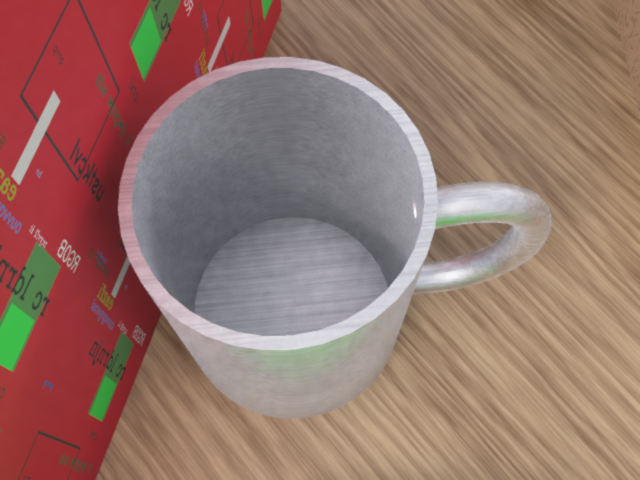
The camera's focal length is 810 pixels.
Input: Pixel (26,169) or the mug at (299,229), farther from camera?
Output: Of the two, pixel (26,169) and the mug at (299,229), the farther is the mug at (299,229).
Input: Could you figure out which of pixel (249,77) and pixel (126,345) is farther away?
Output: Of pixel (249,77) and pixel (126,345), the one with the larger depth is pixel (126,345).
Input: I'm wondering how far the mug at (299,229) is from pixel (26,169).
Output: From pixel (26,169) to the mug at (299,229) it is 135 mm.
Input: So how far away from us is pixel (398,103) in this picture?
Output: Relative to the camera, pixel (398,103) sits at a depth of 300 mm.
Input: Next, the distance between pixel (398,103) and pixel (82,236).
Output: The distance from pixel (398,103) to pixel (82,236) is 149 mm.
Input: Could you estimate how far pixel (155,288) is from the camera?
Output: The depth of pixel (155,288) is 173 mm.
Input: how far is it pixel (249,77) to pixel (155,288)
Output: Pixel (249,77) and pixel (155,288) are 57 mm apart.
